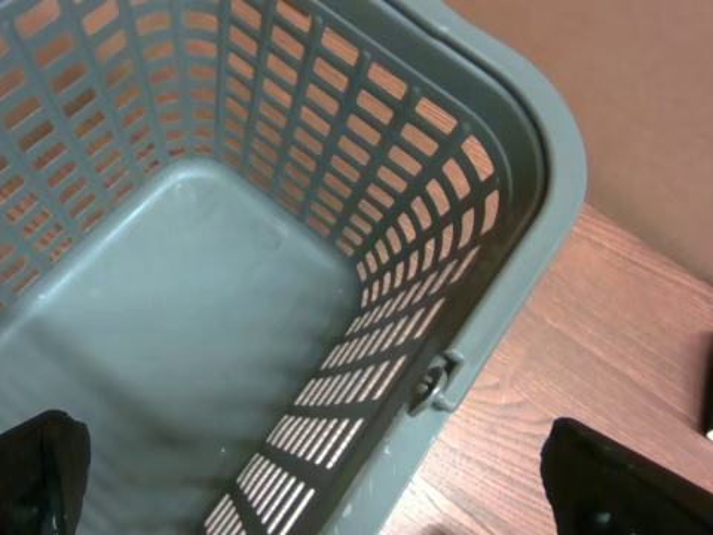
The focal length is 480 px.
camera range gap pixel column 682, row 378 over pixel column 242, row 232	93 millimetres
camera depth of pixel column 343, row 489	172 millimetres
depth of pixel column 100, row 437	374 millimetres
